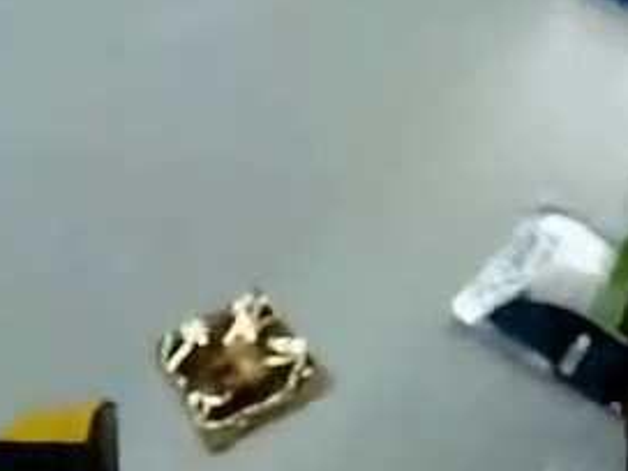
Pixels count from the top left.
<question>The spot at pixel (130, 275) is how far from the camera?
[1] 0.164 m
[2] 0.255 m</question>
<answer>2</answer>
<question>In this picture, how far from the camera is the spot at pixel (264, 469)?
[1] 0.370 m
[2] 0.186 m</question>
<answer>2</answer>
<question>What's the distance to the spot at pixel (587, 414) from the camera position?
[1] 0.112 m
[2] 0.191 m</question>
<answer>2</answer>
<question>How far is the spot at pixel (227, 199) from where the picture was taken?
[1] 0.293 m
[2] 1.367 m
[3] 0.818 m
[4] 0.489 m</question>
<answer>1</answer>
